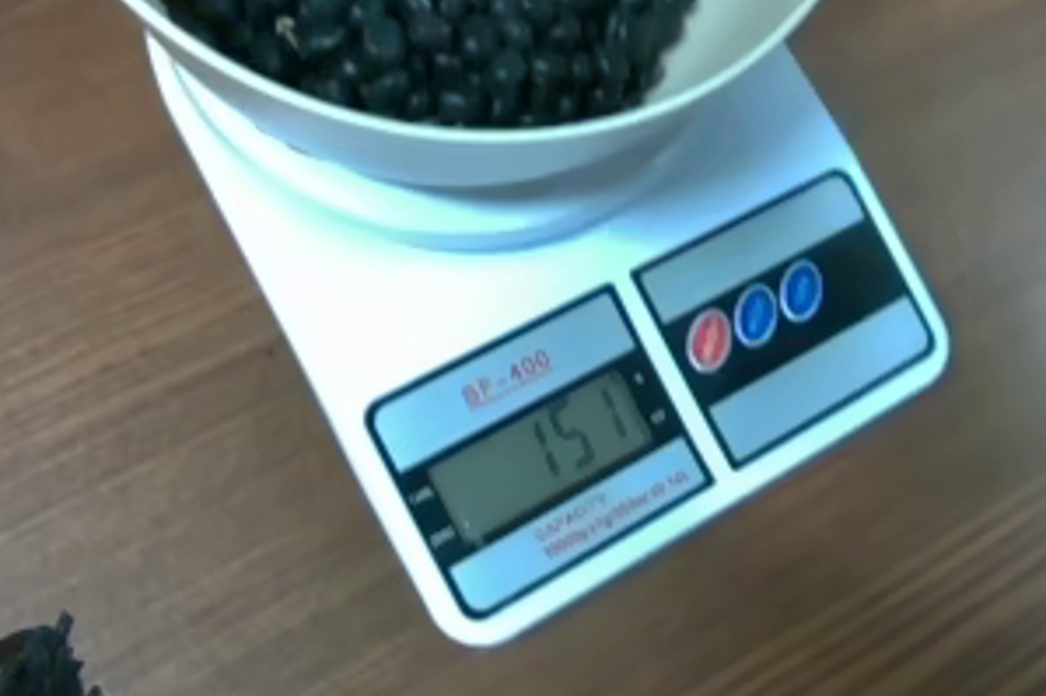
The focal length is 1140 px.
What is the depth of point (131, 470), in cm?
26.4
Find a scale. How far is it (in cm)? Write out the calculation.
Pixel: (603, 344)
Endpoints: (299, 357), (806, 83)
Size in the image = √((806 - 299)² + (357 - 83)²) = 576 px
Physical size ≈ 14.9 cm
Distance = focal length × physical size / size in the image = 1140 × 14.9 / 576 = 29.5 cm
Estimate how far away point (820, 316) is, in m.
0.293
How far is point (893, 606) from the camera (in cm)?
29.6
